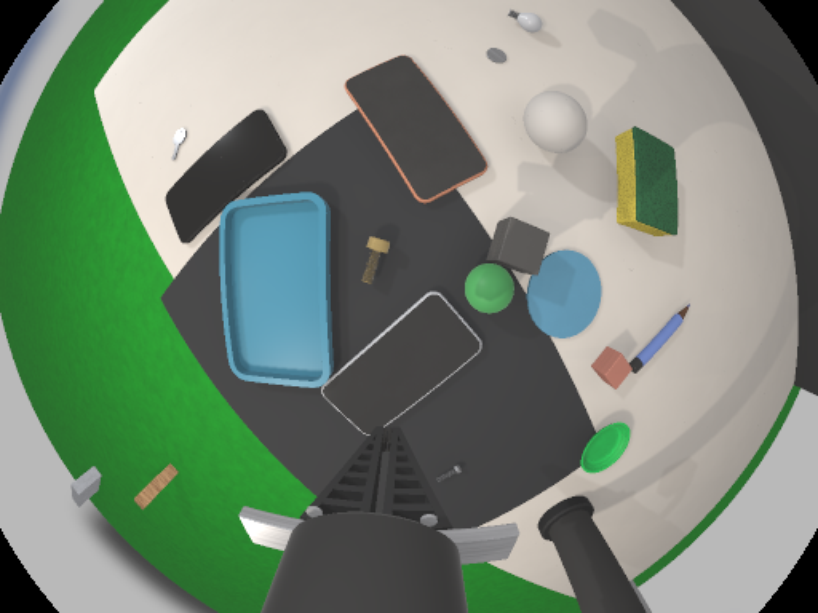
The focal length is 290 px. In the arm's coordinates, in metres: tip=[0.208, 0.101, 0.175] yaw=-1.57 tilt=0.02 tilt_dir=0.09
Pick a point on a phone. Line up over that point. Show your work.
Phone: at (403, 364)
Where the gripper would land: (397, 359)
Error right in the image: about 0.005 m
Error up in the image: about -0.005 m
Image right, in the arm's axes = (cos(yaw), sin(yaw)) = (cos(-1.57), sin(-1.57)) = (0.001, -1.000)
Image up, in the arm's axes = (-sin(yaw), cos(yaw)) = (1.000, 0.001)
Move = error right * image right + error up * image up = 0.005 * (0.001, -1.000) + (-0.005) * (1.000, 0.001) = (-0.005, -0.005) m
Goal = tip + move = (0.208, 0.101) + (-0.005, -0.005) = (0.203, 0.096) m
Distance to move = sqrt((-0.005)^2 + (-0.005)^2) = 0.007 m
Lined up before moving (within 0.02 m)? 0.007 < 0.02, so yes
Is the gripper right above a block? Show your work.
Block: at (612, 367)
Where the gripper would land: (397, 359)
Error right in the image: about 0.223 m
Error up in the image: about -0.006 m
Image right, in the arm's axes = (cos(yaw), sin(yaw)) = (cos(-1.57), sin(-1.57)) = (0.001, -1.000)
Image up, in the arm's axes = (-sin(yaw), cos(yaw)) = (1.000, 0.001)
Move = error right * image right + error up * image up = 0.223 * (0.001, -1.000) + (-0.006) * (1.000, 0.001) = (-0.006, -0.223) m
Goal = tip + move = (0.208, 0.101) + (-0.006, -0.223) = (0.202, -0.122) m
Distance to move = sqrt((-0.006)^2 + (-0.223)^2) = 0.223 m
Lined up (within 0.02 m)? 0.223 >= 0.02, so no
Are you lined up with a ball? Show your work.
Ball: at (489, 288)
Where the gripper would land: (397, 359)
Error right in the image: about 0.072 m
Error up in the image: about 0.072 m
Image right, in the arm's axes = (cos(yaw), sin(yaw)) = (cos(-1.57), sin(-1.57)) = (0.001, -1.000)
Image up, in the arm's axes = (-sin(yaw), cos(yaw)) = (1.000, 0.001)
Move = error right * image right + error up * image up = 0.072 * (0.001, -1.000) + 0.072 * (1.000, 0.001) = (0.072, -0.072) m
Goal = tip + move = (0.208, 0.101) + (0.072, -0.072) = (0.280, 0.029) m
Distance to move = sqrt(0.072^2 + (-0.072)^2) = 0.102 m
Lined up (within 0.02 m)? 0.102 >= 0.02, so no
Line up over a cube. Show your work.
Cube: at (518, 246)
Where the gripper would land: (397, 359)
Error right in the image: about 0.096 m
Error up in the image: about 0.106 m
Image right, in the arm's axes = (cos(yaw), sin(yaw)) = (cos(-1.57), sin(-1.57)) = (0.001, -1.000)
Image up, in the arm's axes = (-sin(yaw), cos(yaw)) = (1.000, 0.001)
Move = error right * image right + error up * image up = 0.096 * (0.001, -1.000) + 0.106 * (1.000, 0.001) = (0.106, -0.096) m
Goal = tip + move = (0.208, 0.101) + (0.106, -0.096) = (0.314, 0.005) m
Distance to move = sqrt(0.106^2 + (-0.096)^2) = 0.143 m
Lined up before moving (within 0.02 m)? 0.143 >= 0.02, so no
